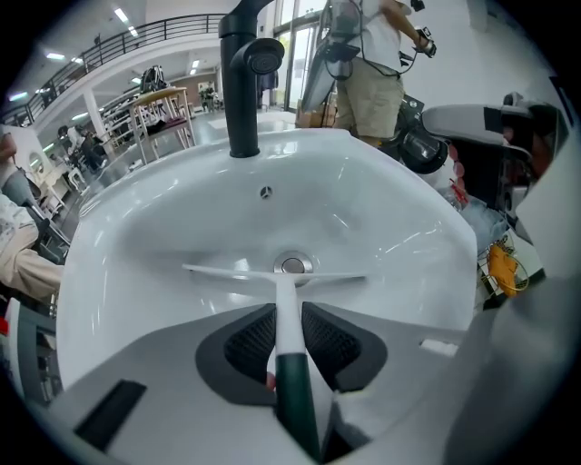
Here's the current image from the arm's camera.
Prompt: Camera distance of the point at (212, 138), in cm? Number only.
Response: 150.4

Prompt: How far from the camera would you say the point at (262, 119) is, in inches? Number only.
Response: 89.8

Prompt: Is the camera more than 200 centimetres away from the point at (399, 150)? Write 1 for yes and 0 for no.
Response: 0

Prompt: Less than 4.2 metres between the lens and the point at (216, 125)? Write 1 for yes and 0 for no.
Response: 1

